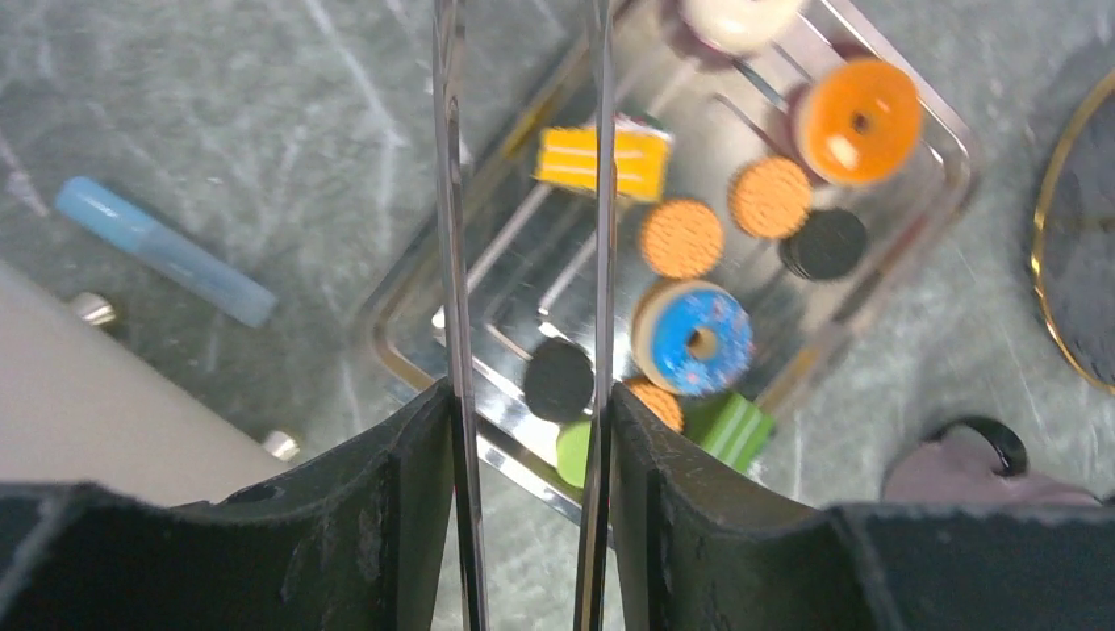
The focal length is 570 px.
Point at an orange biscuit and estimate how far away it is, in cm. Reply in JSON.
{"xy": [683, 233], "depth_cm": 33.8}
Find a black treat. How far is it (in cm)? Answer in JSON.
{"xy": [559, 367], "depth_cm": 34.5}
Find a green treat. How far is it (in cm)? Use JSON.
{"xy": [730, 426], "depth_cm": 35.4}
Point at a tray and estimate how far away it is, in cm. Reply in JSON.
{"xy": [527, 220], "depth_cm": 34.0}
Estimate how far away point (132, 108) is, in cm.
30.8
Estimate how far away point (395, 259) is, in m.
0.33
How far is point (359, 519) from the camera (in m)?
0.06
